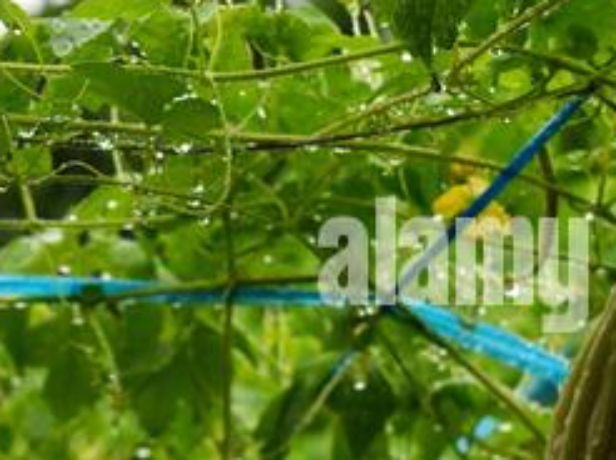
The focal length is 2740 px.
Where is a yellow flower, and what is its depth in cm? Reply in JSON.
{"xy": [464, 201], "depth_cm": 145.5}
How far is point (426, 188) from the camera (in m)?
1.505
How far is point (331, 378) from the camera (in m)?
1.655
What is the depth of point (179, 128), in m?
1.232
